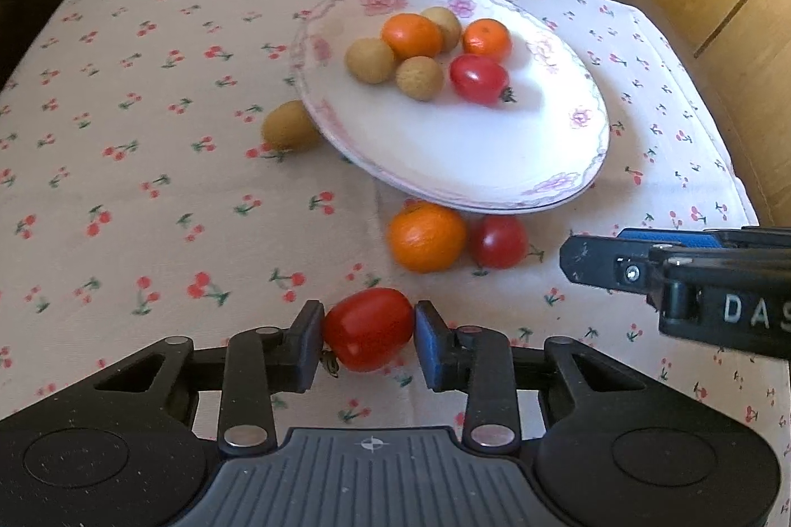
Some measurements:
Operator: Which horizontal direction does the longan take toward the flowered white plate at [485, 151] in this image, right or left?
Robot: right
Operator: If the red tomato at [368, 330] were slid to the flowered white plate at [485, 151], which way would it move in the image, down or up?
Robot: up
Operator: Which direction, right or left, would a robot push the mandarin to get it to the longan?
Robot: left
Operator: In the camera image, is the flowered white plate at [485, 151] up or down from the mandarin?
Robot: up
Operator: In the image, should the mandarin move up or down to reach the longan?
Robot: up
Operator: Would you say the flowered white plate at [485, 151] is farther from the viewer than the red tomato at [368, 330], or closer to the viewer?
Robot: farther
